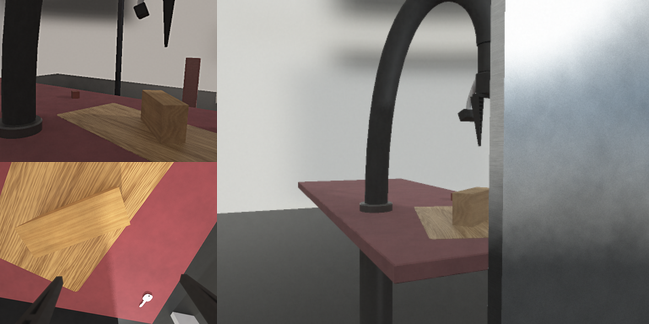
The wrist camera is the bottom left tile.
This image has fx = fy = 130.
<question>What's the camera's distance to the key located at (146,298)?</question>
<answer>0.321m</answer>
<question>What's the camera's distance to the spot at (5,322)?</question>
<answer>0.508m</answer>
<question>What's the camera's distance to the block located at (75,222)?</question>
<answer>0.169m</answer>
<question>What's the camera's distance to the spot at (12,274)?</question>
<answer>0.285m</answer>
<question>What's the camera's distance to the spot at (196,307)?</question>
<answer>1.274m</answer>
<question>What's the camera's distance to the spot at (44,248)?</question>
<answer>0.182m</answer>
